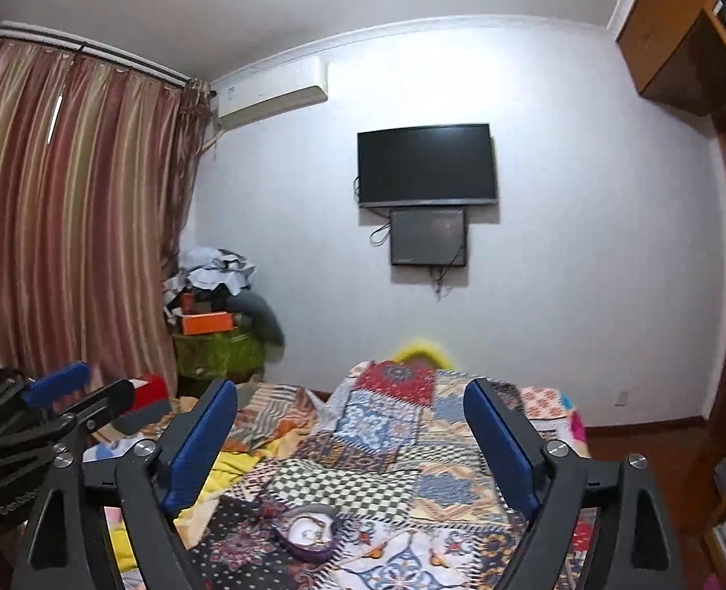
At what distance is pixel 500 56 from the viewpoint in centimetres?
133.6

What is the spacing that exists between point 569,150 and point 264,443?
1.945m

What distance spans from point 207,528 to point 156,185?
2072mm

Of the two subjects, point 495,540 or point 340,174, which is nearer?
point 495,540

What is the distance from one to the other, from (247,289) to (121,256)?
84.6 centimetres

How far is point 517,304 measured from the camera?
4.915 ft

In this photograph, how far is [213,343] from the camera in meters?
1.580

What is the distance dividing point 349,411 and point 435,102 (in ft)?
5.290

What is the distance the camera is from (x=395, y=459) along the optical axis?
666 millimetres

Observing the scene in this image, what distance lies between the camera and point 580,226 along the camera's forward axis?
133.5 centimetres

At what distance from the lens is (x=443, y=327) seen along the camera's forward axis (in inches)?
64.73

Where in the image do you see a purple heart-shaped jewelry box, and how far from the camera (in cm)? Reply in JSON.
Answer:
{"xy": [307, 529], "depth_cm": 37.0}

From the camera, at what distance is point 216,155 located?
2.026m

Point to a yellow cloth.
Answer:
[213,472]

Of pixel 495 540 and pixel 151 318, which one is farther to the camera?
pixel 151 318

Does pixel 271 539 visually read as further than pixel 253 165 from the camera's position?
No

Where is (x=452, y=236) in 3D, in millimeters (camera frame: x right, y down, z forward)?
(440, -284, 1501)

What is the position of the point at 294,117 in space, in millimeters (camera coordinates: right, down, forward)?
(-429, -1151, 1797)

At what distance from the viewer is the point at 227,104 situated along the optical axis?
180.6 centimetres
